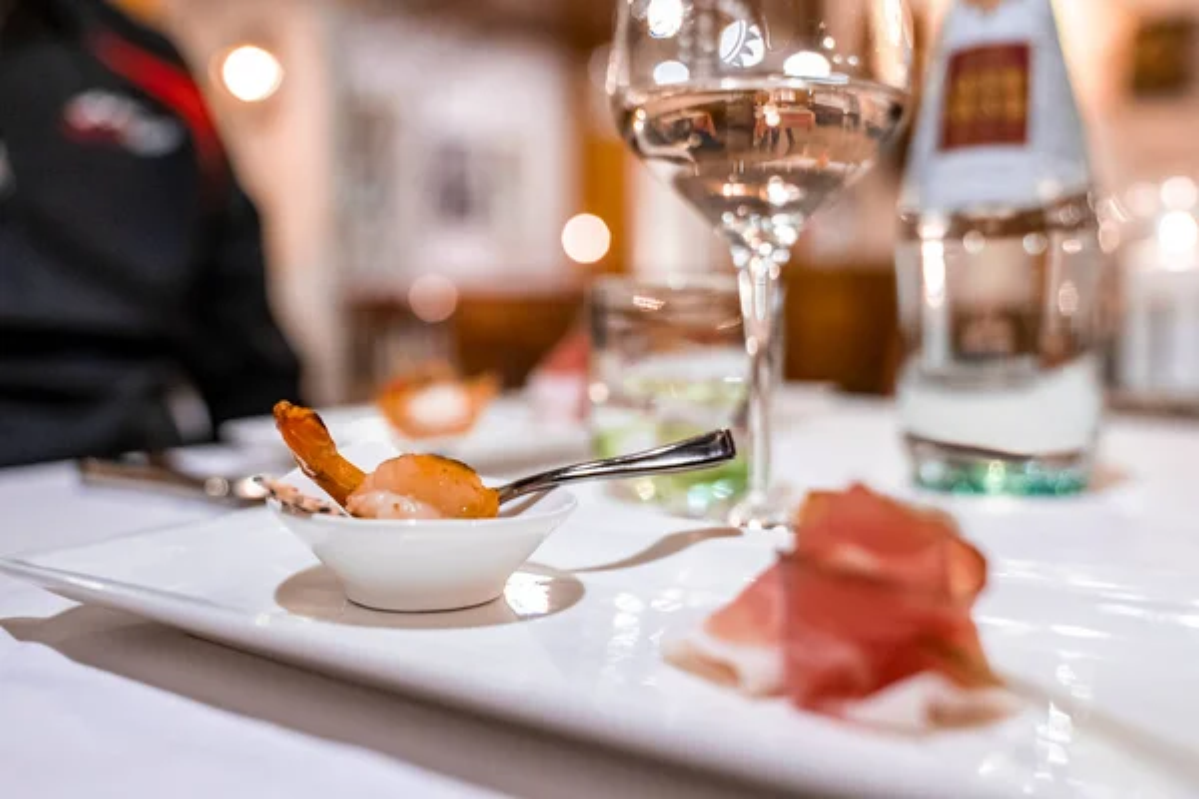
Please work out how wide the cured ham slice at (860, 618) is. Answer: About 2.5 inches.
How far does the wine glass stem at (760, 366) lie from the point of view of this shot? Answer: About 21.2 inches.
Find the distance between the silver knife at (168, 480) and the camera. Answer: About 23.3 inches.
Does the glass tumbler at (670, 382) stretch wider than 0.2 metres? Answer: No.
